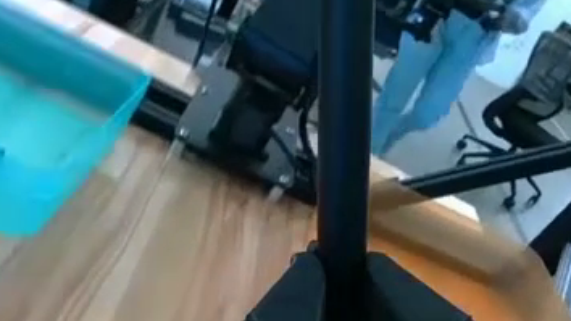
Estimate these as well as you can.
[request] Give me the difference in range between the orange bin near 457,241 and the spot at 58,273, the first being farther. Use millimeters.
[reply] Around 214 millimeters deeper.
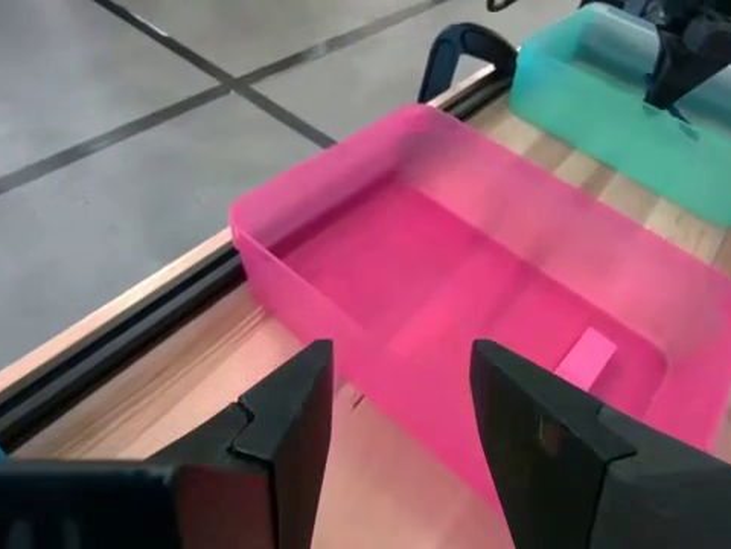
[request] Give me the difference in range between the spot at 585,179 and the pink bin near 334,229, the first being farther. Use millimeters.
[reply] Around 83 millimeters deeper.
